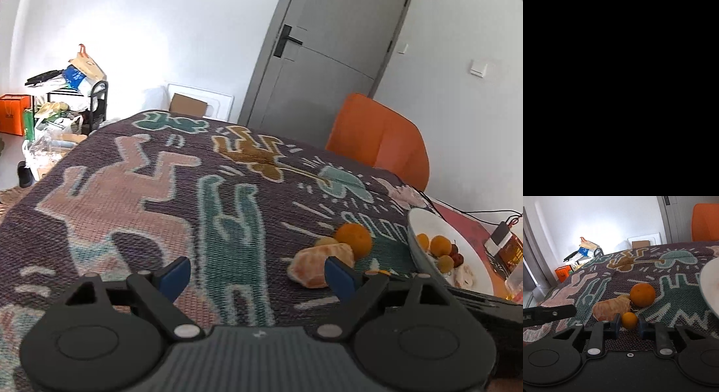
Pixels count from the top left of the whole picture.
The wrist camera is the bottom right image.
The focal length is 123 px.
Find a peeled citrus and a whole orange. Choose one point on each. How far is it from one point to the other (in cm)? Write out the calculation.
Peeled citrus: pixel (610, 310), depth ~ 19.1 cm
Whole orange: pixel (642, 295), depth ~ 19.2 cm
Offset in the image plane ~ 5.7 cm
Depth offset = 19.2 - 19.1 = 0.1 cm
Distance = sqrt(offset in the image plane**2 + depth offset**2) = sqrt(5.7**2 + 0.1**2) = 5.7 cm
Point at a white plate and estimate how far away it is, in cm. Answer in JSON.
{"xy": [714, 276], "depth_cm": 17.7}
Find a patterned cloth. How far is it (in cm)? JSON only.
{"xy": [668, 309], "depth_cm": 18.4}
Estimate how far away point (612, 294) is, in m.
0.259
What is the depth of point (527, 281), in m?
2.529
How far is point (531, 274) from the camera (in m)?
2.597
